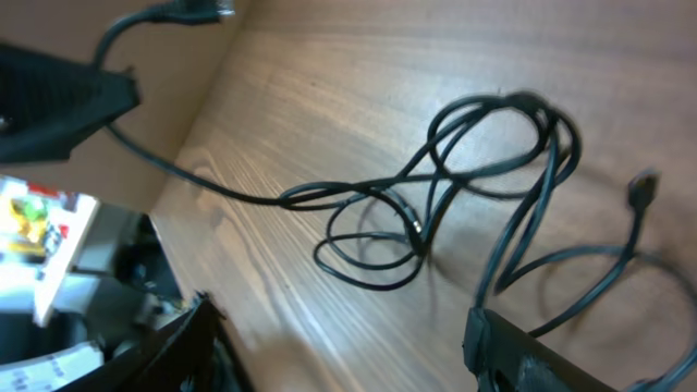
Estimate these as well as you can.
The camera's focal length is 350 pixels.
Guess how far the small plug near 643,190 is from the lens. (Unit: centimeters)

24.8 cm

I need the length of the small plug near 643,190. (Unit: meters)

0.029 m

